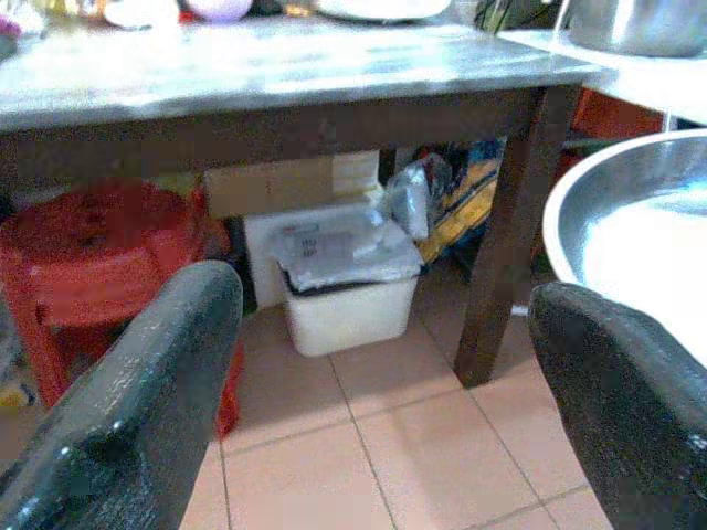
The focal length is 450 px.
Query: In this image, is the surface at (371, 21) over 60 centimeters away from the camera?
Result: yes
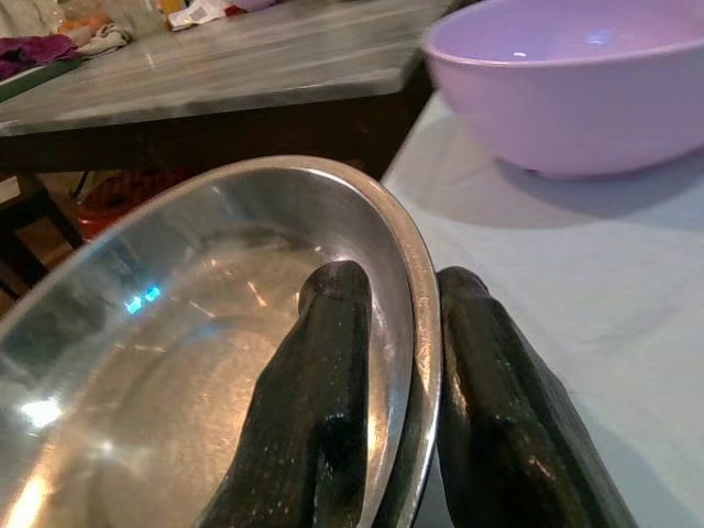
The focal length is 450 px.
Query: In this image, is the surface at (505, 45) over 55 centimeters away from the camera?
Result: no
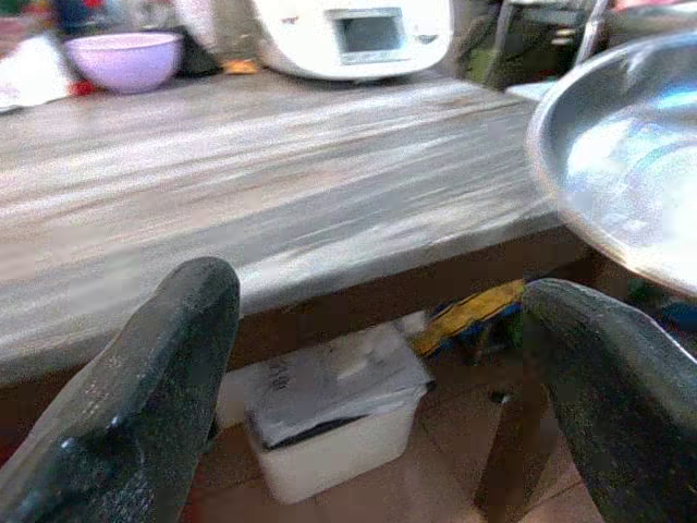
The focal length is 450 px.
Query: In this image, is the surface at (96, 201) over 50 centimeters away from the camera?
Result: no
